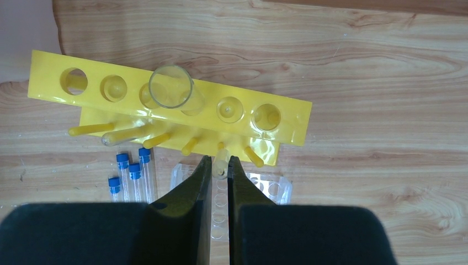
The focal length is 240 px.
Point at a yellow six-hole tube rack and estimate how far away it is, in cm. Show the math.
Position in the image: (119, 107)
Edge pixels: (28, 88), (304, 137)
Size in pixels = √((304 − 28)² + (137 − 88)²) = 280 px
True size ≈ 22.6 cm
Depth = focal length × true size ÷ size in pixels = 240 × 22.6 ÷ 280 = 19.4 cm
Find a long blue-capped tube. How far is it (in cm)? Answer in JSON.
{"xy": [147, 163], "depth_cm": 28.0}
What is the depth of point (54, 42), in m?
0.263
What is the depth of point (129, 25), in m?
0.273
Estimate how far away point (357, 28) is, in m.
0.284
